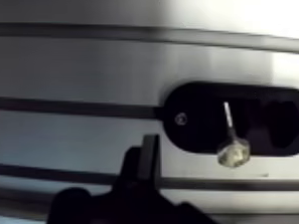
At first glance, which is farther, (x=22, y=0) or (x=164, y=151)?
(x=164, y=151)

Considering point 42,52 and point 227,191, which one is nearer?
point 42,52

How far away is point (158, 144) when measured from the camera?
164mm

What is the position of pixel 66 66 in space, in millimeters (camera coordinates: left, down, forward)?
(52, -28, 240)

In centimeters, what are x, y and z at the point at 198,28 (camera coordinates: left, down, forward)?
(-3.0, -5.1, 22.9)

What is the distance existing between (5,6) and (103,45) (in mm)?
69

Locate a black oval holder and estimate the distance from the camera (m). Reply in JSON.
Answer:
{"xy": [195, 122], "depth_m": 0.235}

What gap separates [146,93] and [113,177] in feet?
0.22

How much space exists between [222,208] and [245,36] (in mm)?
122

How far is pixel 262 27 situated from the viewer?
227 mm

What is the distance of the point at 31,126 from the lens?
0.827 ft

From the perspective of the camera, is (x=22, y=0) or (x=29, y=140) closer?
(x=22, y=0)

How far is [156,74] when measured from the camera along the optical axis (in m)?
0.24

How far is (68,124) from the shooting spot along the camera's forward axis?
0.25m

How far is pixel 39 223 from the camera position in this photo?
10.23 inches

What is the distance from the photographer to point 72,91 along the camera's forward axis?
0.801 feet

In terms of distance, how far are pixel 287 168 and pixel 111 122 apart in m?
0.12

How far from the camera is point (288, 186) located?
264mm

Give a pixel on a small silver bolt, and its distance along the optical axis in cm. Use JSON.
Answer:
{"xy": [231, 139], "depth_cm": 20.1}
